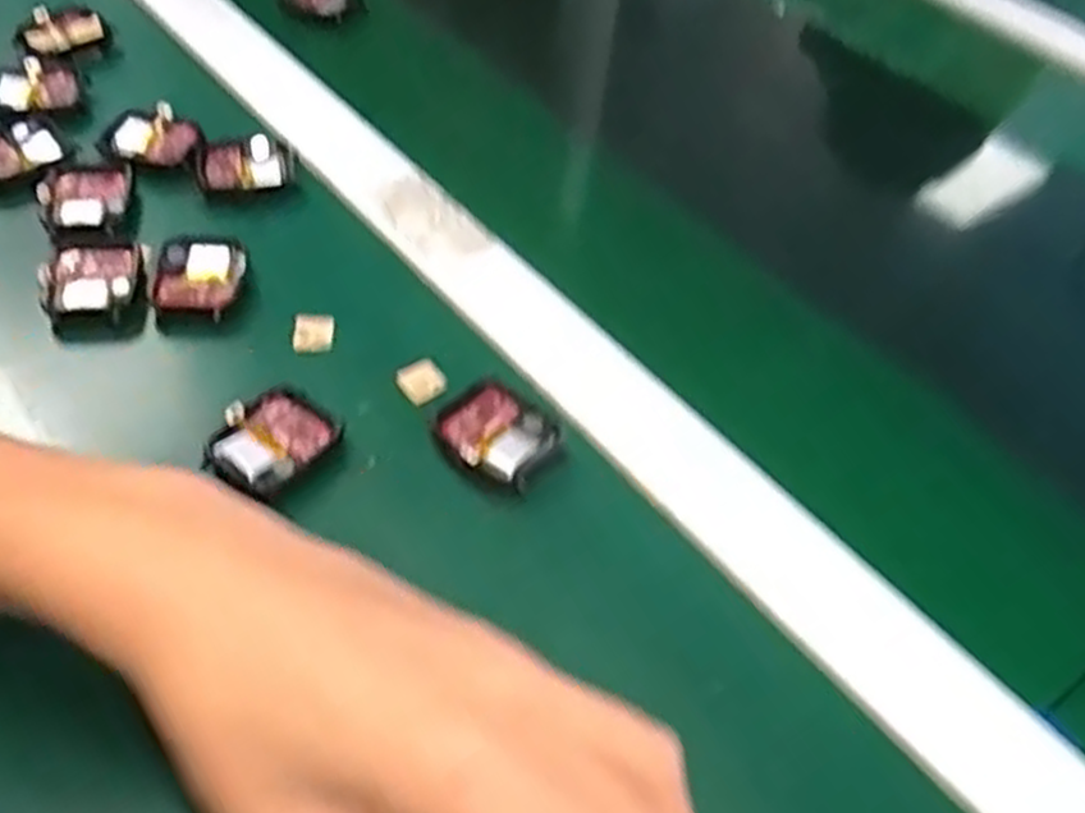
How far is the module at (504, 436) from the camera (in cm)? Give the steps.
Edges: (441, 409), (525, 486)
True size ≈ 4.3 cm
Size in the image = √((525 − 441)² + (486 − 409)²) = 114 px
Focal length ≈ 1010 px
Distance from the camera = focal length × true size / size in the image = 1010 × 4.3 / 114 = 38.1 cm
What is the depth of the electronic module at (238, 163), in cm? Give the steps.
Edges: (195, 169), (292, 158)
True size ≈ 4.6 cm
Size in the image = √((292 − 195)² + (169 − 158)²) = 98 px
Distance from the camera = focal length × true size / size in the image = 1010 × 4.6 / 98 = 47.4 cm
